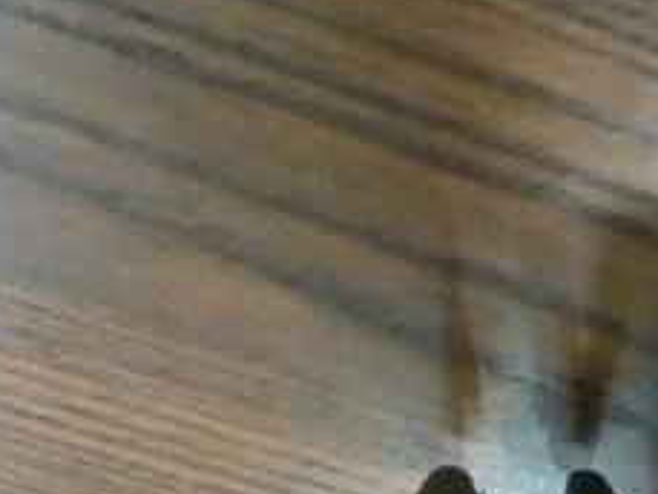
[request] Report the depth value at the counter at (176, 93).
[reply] 8.2 cm.
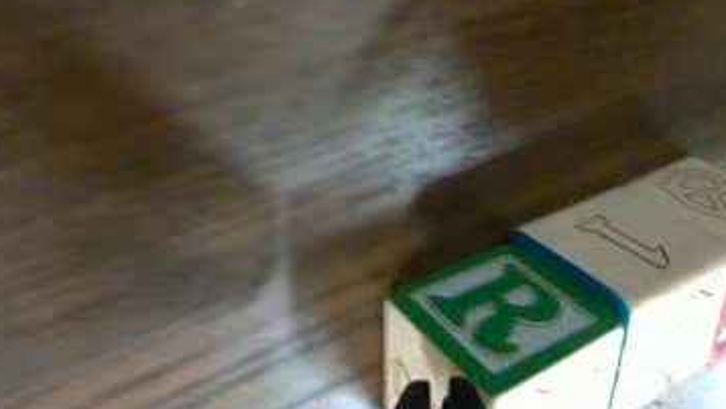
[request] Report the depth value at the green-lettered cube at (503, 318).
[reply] 10.9 cm.
